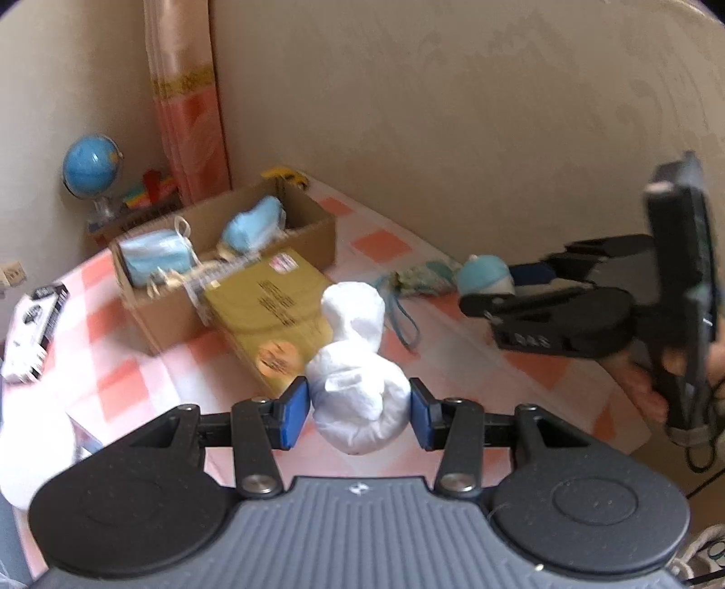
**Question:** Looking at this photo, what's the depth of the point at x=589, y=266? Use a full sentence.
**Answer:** In this image, the depth of the point at x=589, y=266 is roughly 19.5 cm.

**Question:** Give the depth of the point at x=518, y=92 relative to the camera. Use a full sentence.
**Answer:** From the viewpoint of this photo, the point at x=518, y=92 is 23.8 cm away.

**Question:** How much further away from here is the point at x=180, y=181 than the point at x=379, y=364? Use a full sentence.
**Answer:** The point at x=180, y=181 is more remote from the camera than the point at x=379, y=364 by 65.9 cm.

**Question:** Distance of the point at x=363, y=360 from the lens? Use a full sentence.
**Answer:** The point at x=363, y=360 appears at a camera distance of 13.9 cm.

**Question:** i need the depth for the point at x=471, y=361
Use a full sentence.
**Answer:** Relative to the camera, the point at x=471, y=361 sits at a depth of 29.0 cm.

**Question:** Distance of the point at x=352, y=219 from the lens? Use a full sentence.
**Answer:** The z-distance from the camera to the point at x=352, y=219 is 45.0 cm.

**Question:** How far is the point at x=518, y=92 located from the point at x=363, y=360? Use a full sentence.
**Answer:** In the real scene, the point at x=518, y=92 and the point at x=363, y=360 are separated by 27.9 cm, point to point.

